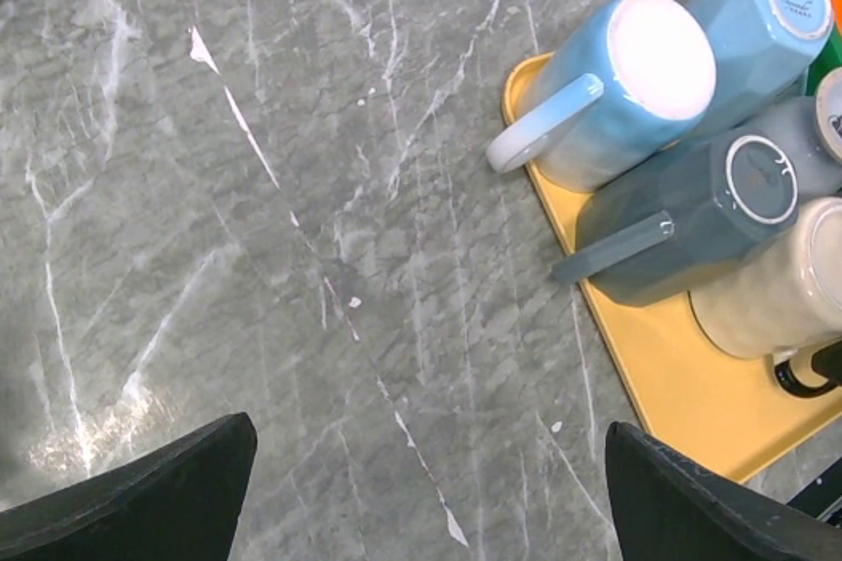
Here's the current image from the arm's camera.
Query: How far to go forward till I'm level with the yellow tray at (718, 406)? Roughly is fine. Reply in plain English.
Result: That'd be 17 cm.
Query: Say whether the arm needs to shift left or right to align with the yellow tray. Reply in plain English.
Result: My answer: right.
